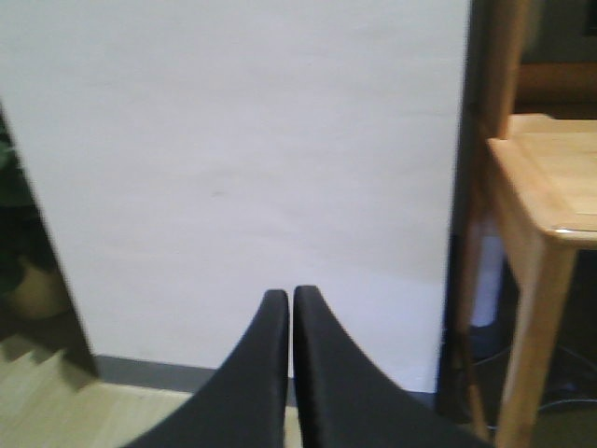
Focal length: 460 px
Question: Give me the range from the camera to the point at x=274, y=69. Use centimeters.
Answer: 80.2

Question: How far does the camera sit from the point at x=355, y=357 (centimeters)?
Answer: 8.5

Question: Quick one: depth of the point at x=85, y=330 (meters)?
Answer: 1.241

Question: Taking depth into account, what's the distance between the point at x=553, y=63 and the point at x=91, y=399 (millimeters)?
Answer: 1393

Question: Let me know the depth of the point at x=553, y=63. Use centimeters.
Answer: 91.1

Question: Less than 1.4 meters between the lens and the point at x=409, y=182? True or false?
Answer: true

